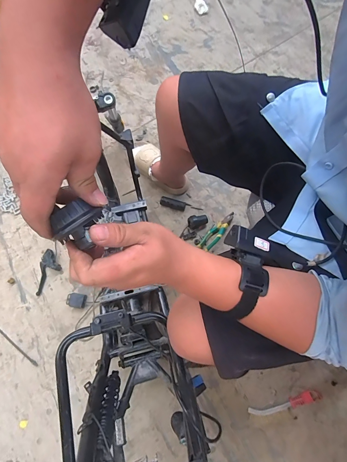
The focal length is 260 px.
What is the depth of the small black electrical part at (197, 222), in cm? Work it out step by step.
Edge pixels: (187, 222), (208, 222)
Physical span across the line of sight: about 7.8 cm
Span in pixels = 208 - 187 = 21 px
Distance = focal length * physical span / span in pixels = 260 * 7.8 / 21 = 96.6 cm
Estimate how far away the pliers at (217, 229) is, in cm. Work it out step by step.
Edge pixels: (233, 212), (202, 249)
Physical span across the line of sight: about 18.1 cm
Span in pixels = sqrt((233 - 202)^2 + (249 - 212)^2) = 48 px
Distance = focal length * physical span / span in pixels = 260 * 18.1 / 48 = 98.0 cm
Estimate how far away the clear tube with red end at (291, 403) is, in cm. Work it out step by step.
Edge pixels: (249, 414), (319, 393)
Physical span across the line of sight: about 22.9 cm
Span in pixels = sqrt((319 - 249)^2 + (414 - 393)^2) = 73 px
Distance = focal length * physical span / span in pixels = 260 * 22.9 / 73 = 81.6 cm
